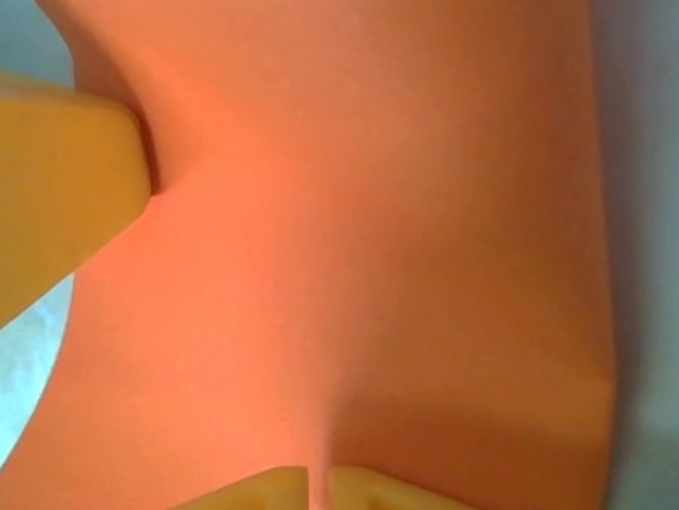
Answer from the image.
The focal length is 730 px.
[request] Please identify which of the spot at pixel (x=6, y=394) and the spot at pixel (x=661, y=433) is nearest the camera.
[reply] the spot at pixel (x=661, y=433)
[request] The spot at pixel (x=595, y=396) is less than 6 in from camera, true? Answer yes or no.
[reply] yes
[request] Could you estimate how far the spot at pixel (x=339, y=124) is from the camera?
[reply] approx. 3.1 in
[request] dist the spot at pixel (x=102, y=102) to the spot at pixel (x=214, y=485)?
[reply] approx. 2.4 in
